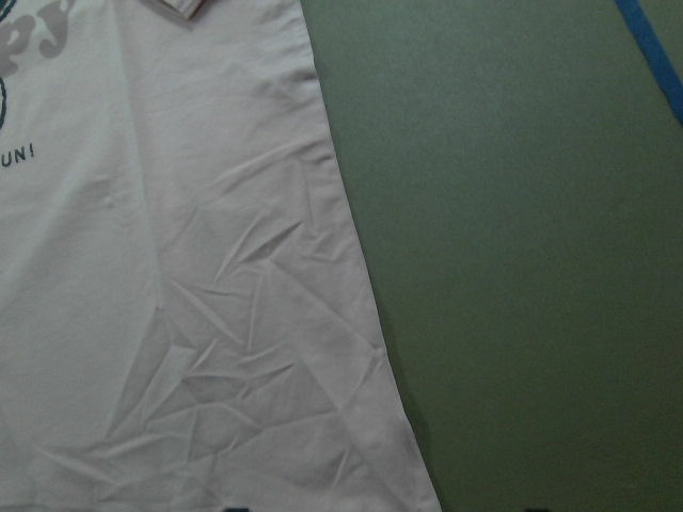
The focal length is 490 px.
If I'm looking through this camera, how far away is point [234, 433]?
9.8 inches.
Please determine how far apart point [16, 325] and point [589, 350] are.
12.1 inches.
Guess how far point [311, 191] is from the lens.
10.5 inches.
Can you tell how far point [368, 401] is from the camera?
9.3 inches.
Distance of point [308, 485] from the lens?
9.3 inches.
